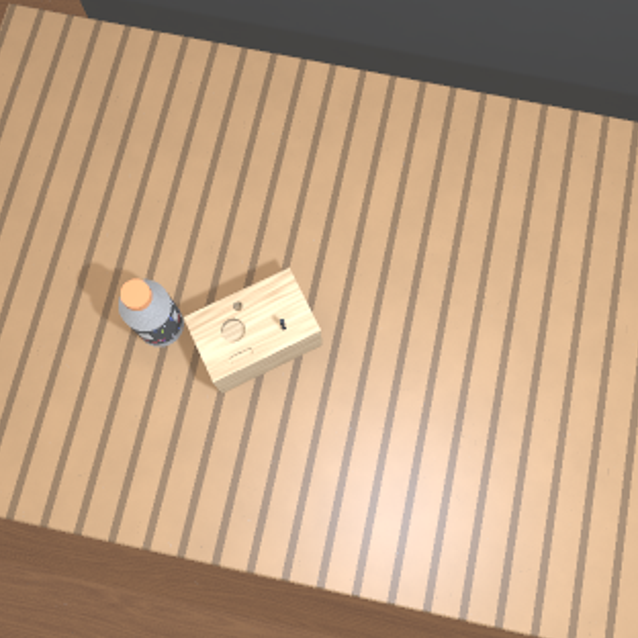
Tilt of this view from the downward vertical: 14 deg
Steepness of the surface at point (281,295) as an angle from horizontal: 0 deg
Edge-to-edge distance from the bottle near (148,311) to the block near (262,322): 14 millimeters
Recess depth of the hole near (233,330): 11 millimeters
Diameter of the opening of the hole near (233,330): 26 millimeters
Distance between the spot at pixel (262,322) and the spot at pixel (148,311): 120 millimeters
